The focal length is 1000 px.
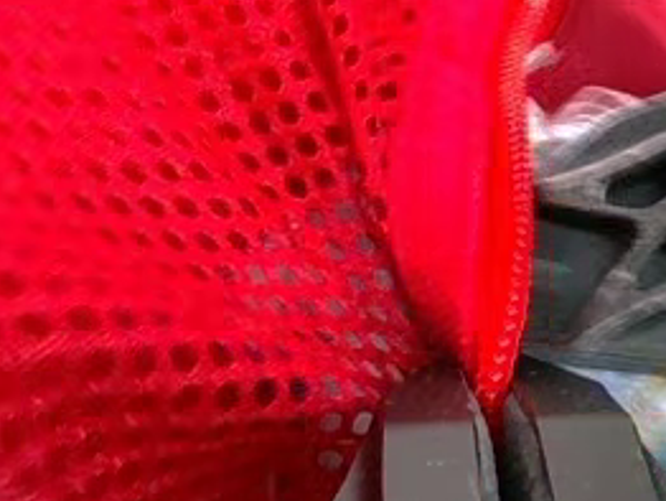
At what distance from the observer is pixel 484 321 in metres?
0.086

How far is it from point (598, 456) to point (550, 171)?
0.036m

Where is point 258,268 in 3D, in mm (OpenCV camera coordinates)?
(-7, 2, 99)

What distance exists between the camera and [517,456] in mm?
74

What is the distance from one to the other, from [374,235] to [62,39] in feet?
0.118

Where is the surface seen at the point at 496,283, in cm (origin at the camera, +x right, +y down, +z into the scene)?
(1.4, 0.3, 8.6)

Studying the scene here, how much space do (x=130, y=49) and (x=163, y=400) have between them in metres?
0.037

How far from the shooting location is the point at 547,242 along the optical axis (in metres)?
0.096

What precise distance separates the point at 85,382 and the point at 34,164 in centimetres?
2.1

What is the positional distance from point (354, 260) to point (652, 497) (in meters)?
0.044

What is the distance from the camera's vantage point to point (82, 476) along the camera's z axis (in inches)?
3.29

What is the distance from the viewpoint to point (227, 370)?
0.301 feet

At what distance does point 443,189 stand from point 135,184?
29mm

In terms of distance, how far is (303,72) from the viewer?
108mm

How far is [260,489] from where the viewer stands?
0.093 meters

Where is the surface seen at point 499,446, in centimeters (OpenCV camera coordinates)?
(1.3, 1.6, 7.9)

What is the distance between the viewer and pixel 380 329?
0.327ft

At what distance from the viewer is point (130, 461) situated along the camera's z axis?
0.282 ft
